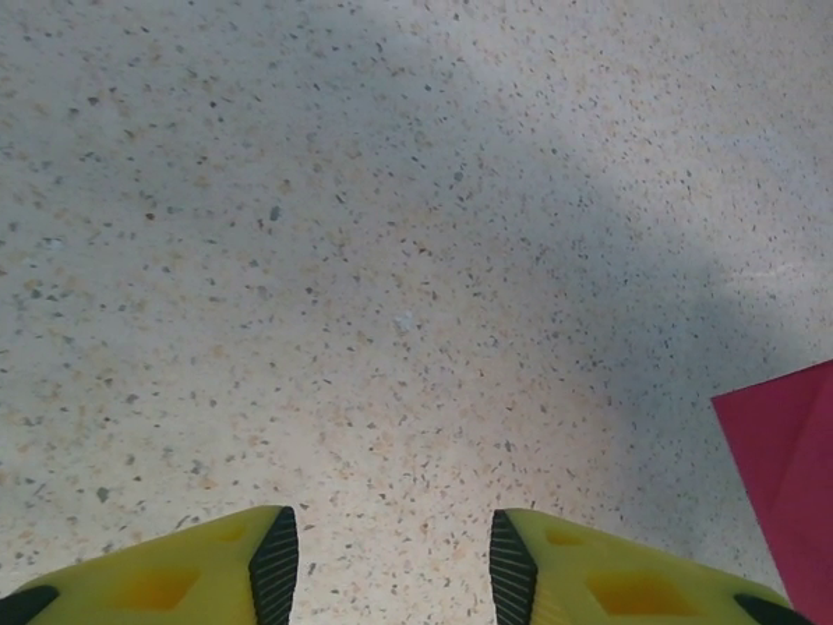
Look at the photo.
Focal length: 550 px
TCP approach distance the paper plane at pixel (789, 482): 114 mm
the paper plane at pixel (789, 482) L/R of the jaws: right
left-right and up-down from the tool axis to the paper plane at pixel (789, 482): 171 mm to the right, 90 mm down
